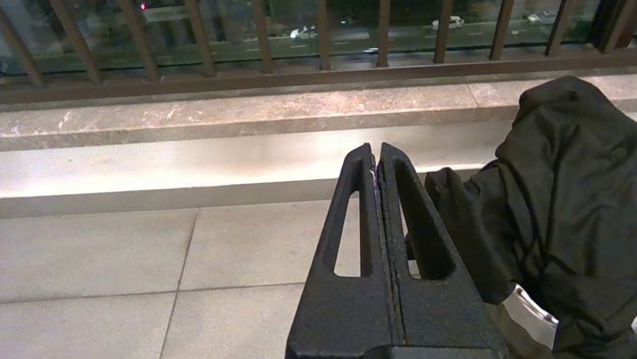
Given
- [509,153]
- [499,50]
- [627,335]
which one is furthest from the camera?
[499,50]

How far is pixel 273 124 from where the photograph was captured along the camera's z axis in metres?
0.877

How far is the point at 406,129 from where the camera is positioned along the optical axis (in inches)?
36.07

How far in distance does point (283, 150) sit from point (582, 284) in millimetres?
654

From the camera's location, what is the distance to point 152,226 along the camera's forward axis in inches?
40.67

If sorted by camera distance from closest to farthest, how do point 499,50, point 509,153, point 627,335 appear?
1. point 627,335
2. point 509,153
3. point 499,50

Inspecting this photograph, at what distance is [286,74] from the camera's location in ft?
2.929

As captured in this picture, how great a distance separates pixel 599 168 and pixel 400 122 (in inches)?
15.51

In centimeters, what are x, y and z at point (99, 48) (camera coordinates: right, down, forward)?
(-46.1, -27.7, 88.5)

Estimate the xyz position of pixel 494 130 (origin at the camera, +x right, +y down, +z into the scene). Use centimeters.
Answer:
(40.9, -11.5, 91.9)

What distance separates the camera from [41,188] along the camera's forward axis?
1033 mm

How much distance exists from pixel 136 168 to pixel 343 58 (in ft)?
1.802

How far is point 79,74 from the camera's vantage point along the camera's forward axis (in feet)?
3.029

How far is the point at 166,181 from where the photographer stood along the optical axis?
1021mm

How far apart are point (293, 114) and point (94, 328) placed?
1.974ft

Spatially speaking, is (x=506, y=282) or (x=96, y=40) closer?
(x=506, y=282)

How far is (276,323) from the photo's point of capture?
0.835 metres

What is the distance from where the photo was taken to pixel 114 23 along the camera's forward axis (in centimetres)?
84.7

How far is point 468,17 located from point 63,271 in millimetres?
1068

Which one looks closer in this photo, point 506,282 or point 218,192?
point 506,282

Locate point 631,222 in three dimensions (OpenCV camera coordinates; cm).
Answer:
(42.1, 5.8, 52.3)

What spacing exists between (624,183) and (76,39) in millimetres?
997
